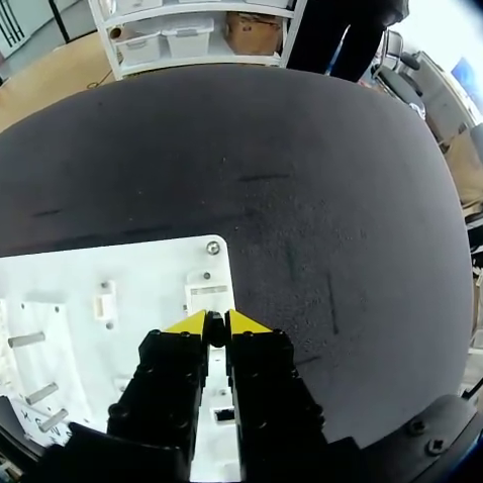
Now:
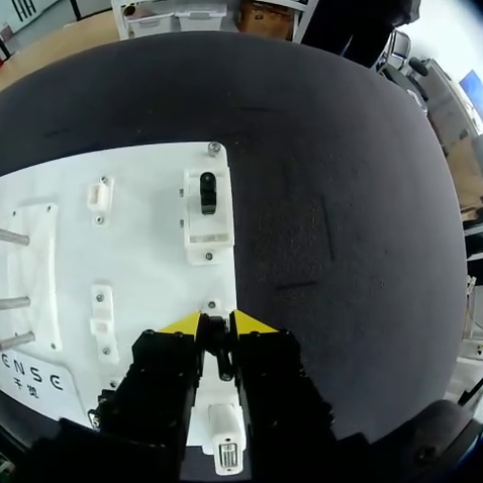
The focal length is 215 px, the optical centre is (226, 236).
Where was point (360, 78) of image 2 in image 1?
[367, 107]
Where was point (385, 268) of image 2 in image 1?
[389, 326]
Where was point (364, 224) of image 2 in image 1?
[369, 291]
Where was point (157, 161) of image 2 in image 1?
[156, 262]
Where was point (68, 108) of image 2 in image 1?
[54, 182]
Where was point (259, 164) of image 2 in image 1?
[262, 251]
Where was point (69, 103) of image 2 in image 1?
[54, 175]
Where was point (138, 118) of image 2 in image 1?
[129, 202]
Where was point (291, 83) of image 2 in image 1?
[292, 133]
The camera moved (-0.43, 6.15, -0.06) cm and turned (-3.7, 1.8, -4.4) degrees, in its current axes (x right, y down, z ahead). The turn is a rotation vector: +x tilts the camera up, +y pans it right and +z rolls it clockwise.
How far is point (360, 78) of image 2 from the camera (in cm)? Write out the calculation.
Same point in image 1: (367, 107)
Lens distortion: too large to triangulate
Estimated depth ≈ 21.9 cm
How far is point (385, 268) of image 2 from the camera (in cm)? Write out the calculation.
Same point in image 1: (389, 326)
Lens distortion: too large to triangulate
Estimated depth ≈ 16.6 cm
